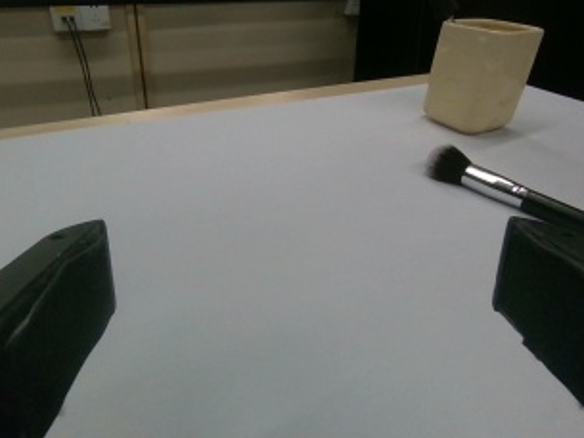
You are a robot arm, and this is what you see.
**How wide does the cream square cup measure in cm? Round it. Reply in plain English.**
The cream square cup has a width of 10 centimeters.

